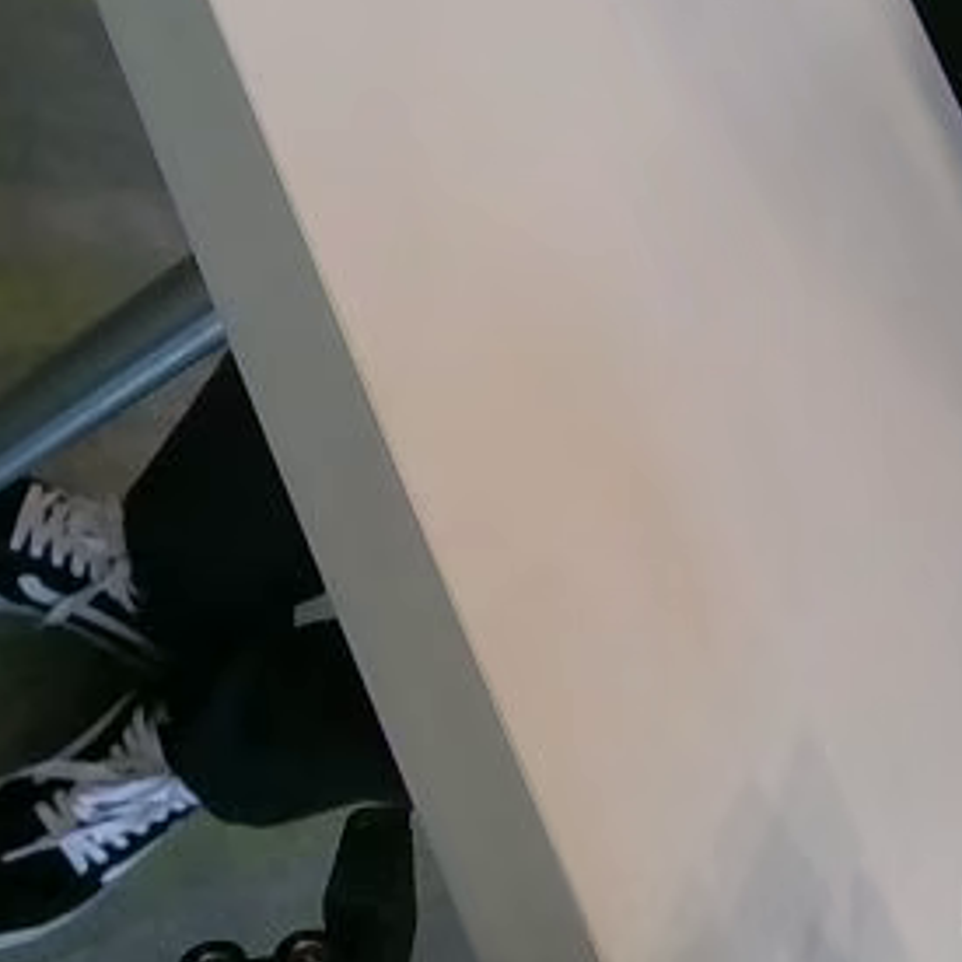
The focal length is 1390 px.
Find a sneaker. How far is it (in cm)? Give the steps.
Pixel: (29, 851)
Opposite edges: (6, 778), (95, 896)
Apparent size = √((95 - 6)² + (896 - 778)²) = 148 px
Actual size ≈ 10.0 cm
Depth = focal length × actual size / apparent size = 1390 × 10.0 / 148 = 93.9 cm
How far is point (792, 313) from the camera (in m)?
0.27
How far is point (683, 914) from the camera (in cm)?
15.4
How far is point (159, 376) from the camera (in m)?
0.44
